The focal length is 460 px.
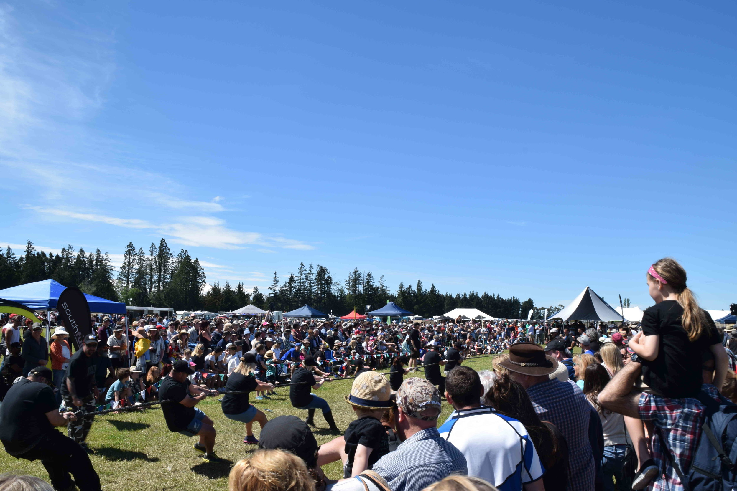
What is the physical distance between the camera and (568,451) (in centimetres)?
314

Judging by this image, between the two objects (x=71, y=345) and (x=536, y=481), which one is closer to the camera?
(x=536, y=481)

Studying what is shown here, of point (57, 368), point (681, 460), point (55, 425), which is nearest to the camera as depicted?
point (681, 460)

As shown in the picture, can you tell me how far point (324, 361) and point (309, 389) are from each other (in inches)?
348

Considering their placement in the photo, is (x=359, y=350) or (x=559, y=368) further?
(x=359, y=350)

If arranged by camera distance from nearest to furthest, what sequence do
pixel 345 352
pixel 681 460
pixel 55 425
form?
1. pixel 681 460
2. pixel 55 425
3. pixel 345 352

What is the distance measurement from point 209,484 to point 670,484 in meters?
5.46

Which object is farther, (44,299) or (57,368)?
(44,299)

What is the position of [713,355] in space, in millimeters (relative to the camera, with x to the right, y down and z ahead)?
(1792, 575, 2395)

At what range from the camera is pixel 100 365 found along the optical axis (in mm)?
8648

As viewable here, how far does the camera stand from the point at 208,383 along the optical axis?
1227cm

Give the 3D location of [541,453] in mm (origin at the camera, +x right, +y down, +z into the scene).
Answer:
(1044, 1256, 2775)

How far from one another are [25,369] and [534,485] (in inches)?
430

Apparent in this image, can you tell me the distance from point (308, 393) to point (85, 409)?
11.8 feet

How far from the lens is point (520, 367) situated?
322 centimetres

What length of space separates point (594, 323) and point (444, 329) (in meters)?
19.9

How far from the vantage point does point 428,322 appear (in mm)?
47156

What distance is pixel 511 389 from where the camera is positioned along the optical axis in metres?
2.91

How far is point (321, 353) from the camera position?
55.0 ft

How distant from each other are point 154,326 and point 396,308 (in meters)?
23.3

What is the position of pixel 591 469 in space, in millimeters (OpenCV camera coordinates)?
(1553, 1560, 3207)

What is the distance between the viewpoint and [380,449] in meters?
3.44

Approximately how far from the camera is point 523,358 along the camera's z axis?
3.23 meters
